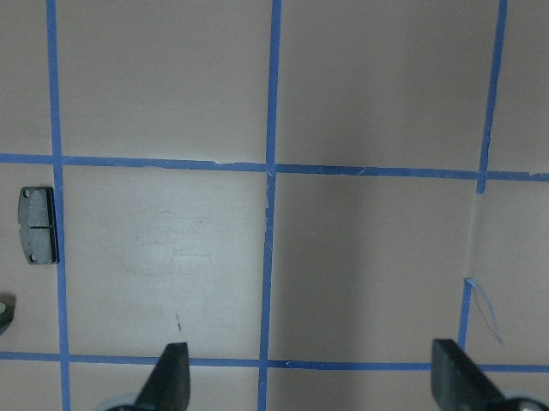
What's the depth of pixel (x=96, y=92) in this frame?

0.437 metres.

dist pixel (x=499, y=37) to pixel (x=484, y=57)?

0.027 metres.

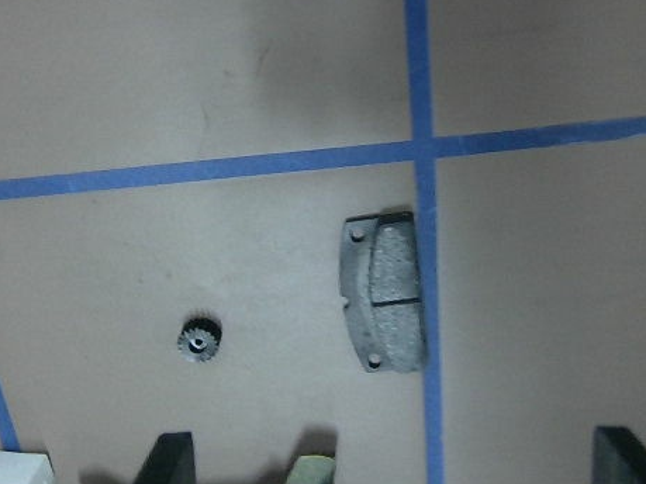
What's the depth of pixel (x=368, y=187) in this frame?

0.318 metres.

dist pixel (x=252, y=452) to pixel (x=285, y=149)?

0.182 metres.

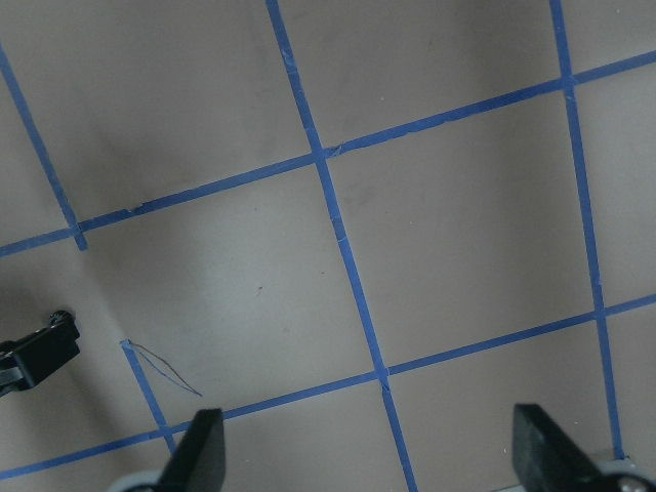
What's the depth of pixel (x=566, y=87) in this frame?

0.438 metres.

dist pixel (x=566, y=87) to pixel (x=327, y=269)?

0.280 metres.

